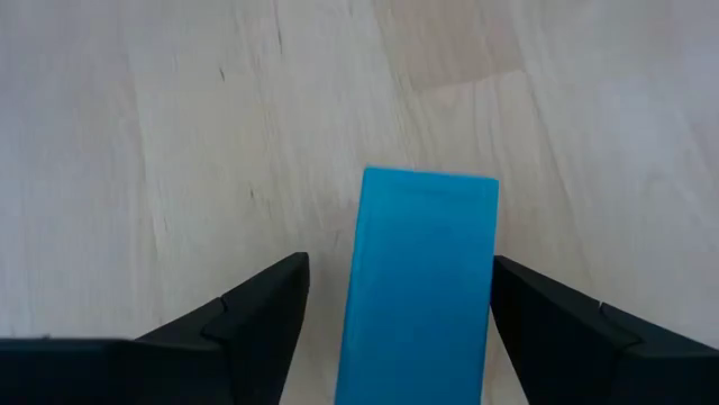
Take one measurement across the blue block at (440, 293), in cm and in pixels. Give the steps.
Physical size ≈ 3.2 cm
Endpoints: (351, 285), (489, 298)
Size in pixels = √((489 - 351)² + (298 - 285)²) = 139 px
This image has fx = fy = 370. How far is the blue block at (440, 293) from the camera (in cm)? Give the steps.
Distance = focal length × physical size / size in pixels = 370 × 3.2 / 139 = 8.5 cm
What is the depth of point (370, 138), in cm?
12.8
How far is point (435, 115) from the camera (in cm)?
12.7
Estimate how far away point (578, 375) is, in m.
0.067
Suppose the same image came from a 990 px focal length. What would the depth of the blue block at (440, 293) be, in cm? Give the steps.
Distance = focal length × physical size / size in pixels = 990 × 3.2 / 139 = 22.8 cm
